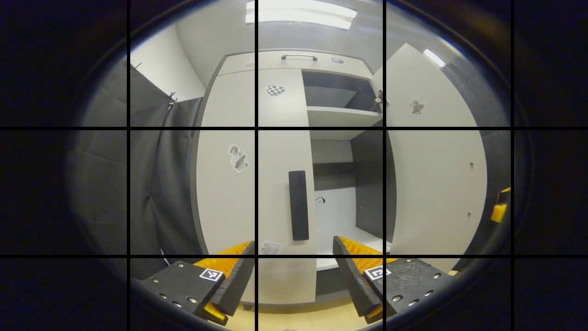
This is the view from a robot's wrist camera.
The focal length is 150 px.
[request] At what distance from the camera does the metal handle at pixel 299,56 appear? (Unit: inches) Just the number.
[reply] 15.2
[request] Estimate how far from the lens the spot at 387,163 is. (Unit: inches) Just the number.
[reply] 15.6
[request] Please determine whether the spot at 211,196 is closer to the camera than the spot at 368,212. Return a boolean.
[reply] true
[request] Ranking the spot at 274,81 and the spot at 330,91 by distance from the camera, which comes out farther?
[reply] spot at 330,91
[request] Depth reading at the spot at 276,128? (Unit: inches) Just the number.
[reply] 13.1
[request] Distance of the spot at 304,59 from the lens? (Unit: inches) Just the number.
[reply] 15.1
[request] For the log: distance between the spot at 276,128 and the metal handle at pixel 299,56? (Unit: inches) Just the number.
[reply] 14.3
